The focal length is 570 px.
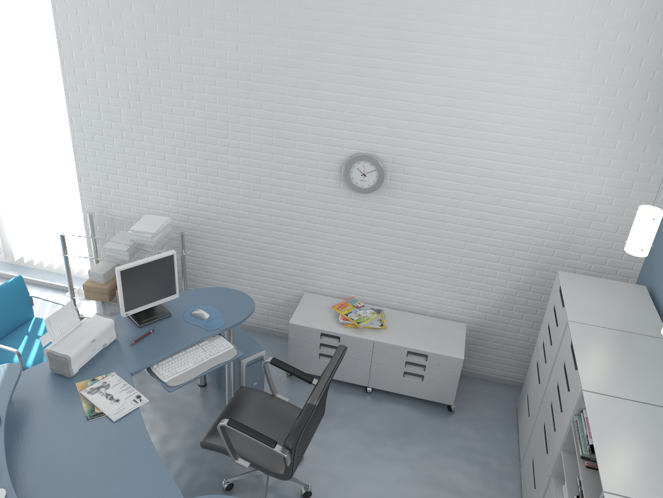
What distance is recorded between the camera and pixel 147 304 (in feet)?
11.3

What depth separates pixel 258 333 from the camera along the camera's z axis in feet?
15.5

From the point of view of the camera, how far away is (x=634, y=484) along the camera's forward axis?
2.18 meters

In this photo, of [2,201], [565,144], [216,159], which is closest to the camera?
[565,144]

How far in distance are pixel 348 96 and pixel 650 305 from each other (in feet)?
7.27

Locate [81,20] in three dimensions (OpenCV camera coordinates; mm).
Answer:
(-1711, -1561, 3927)

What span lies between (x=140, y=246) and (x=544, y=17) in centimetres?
302

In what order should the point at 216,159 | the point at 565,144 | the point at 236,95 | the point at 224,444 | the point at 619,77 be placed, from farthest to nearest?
the point at 216,159
the point at 236,95
the point at 565,144
the point at 619,77
the point at 224,444

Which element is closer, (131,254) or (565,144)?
(565,144)

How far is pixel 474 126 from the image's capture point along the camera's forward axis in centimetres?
361

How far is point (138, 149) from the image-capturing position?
4.27m

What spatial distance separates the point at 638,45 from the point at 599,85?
27cm

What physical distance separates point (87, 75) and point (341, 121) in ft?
6.17

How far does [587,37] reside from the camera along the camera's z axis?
3238 mm

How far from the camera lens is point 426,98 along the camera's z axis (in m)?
3.60

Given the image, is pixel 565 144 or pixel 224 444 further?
pixel 565 144

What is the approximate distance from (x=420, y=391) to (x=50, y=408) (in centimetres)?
237

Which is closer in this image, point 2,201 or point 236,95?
point 236,95

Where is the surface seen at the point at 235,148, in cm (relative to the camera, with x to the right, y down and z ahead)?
(-68, -71, 408)

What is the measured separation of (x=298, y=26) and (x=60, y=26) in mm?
1723

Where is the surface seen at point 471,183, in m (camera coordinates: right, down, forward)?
(0.92, -0.43, 3.78)

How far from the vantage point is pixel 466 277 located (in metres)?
4.09

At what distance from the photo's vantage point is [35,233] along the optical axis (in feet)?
16.5
